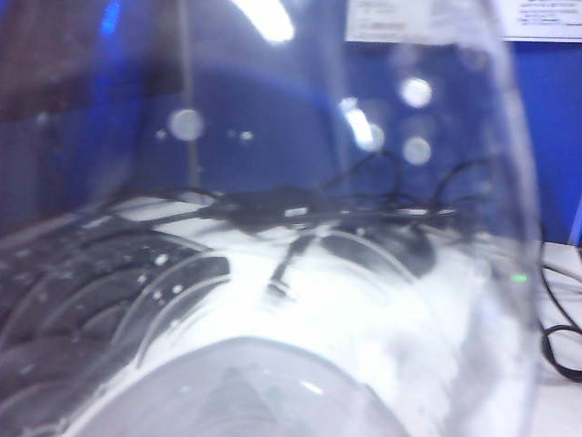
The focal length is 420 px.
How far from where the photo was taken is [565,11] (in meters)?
0.447

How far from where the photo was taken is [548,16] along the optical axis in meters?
0.458

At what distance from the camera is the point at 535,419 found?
27.5 centimetres

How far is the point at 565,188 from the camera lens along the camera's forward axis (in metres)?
0.496

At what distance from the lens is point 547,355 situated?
0.318m

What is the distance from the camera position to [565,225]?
0.508 metres

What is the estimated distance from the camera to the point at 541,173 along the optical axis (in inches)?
19.90

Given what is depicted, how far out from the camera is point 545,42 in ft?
1.535

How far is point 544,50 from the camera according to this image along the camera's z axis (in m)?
0.470
